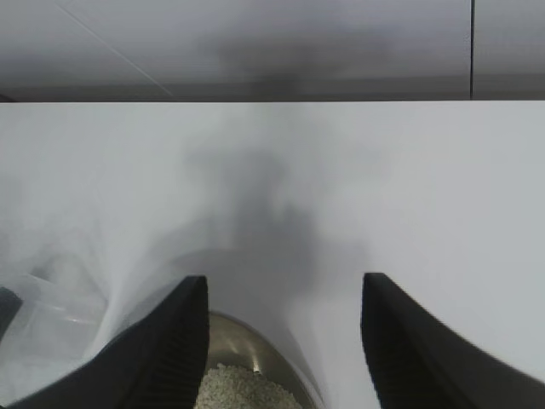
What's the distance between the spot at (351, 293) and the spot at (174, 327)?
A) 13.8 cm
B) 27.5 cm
B) 27.5 cm
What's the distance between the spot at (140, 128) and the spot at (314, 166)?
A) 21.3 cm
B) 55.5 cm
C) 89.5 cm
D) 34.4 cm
A) 21.3 cm
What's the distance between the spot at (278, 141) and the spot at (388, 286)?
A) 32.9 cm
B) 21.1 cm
A) 32.9 cm
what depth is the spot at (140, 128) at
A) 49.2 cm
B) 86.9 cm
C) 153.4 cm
A) 49.2 cm
